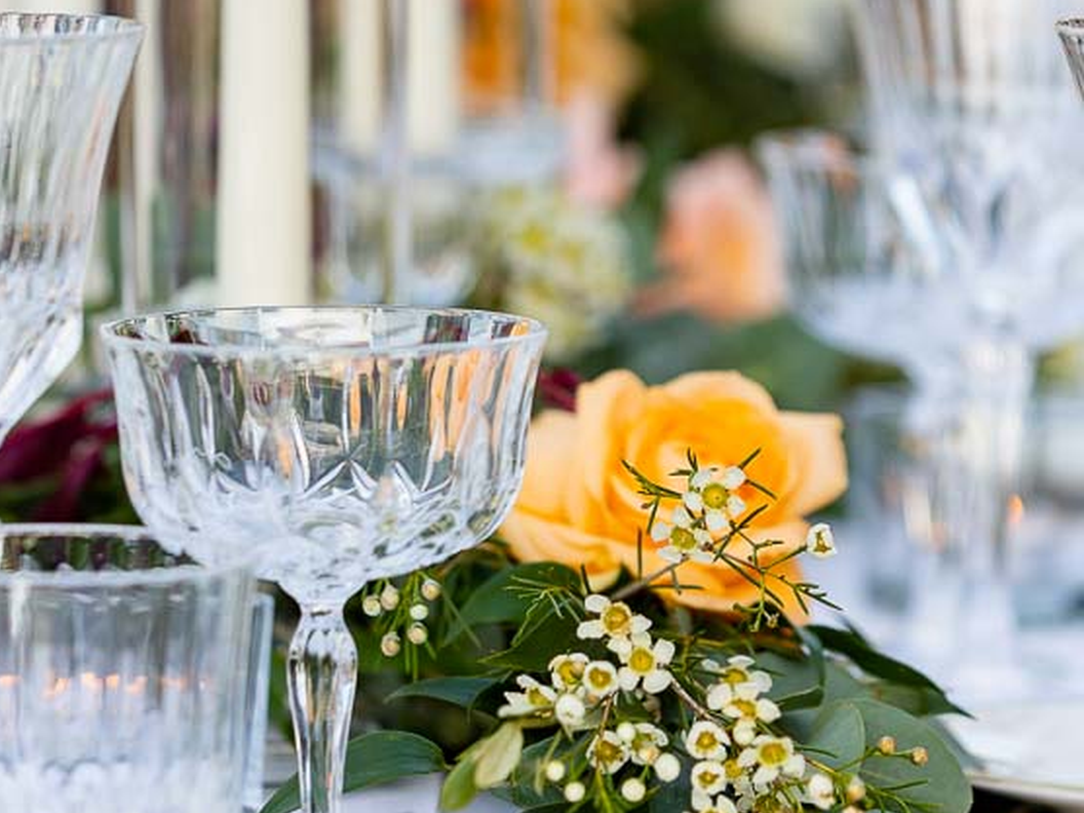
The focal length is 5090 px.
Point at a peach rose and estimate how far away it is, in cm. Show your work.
Location: (659, 449)
Edges: (517, 496), (845, 455)
Span in pixels = √((845 - 517)² + (496 - 455)²) = 331 px
True span ≈ 7.8 cm
Depth = focal length × true span / span in pixels = 5090 × 7.8 / 331 = 119.9 cm
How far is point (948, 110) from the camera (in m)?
1.370
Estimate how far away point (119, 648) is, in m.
1.013
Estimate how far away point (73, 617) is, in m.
1.013
